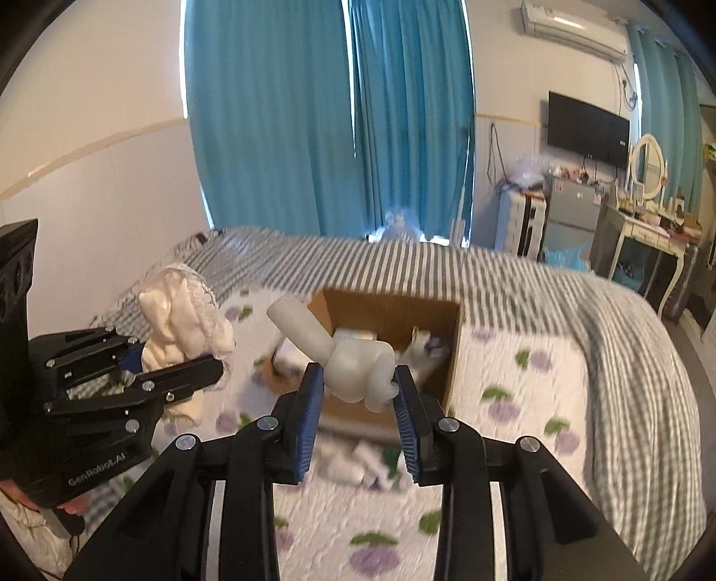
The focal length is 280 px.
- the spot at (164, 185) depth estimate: 27.0 inches
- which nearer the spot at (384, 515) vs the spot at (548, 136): the spot at (384, 515)
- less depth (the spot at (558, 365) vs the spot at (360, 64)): the spot at (558, 365)
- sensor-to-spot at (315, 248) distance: 30.0 inches
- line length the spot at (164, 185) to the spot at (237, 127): 19.2 inches
